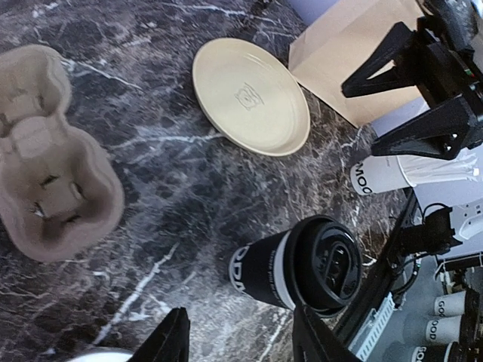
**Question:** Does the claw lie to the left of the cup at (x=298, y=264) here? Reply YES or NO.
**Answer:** YES

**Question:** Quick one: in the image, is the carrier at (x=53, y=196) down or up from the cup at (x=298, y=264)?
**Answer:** Up

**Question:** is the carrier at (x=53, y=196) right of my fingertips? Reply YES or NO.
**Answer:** NO

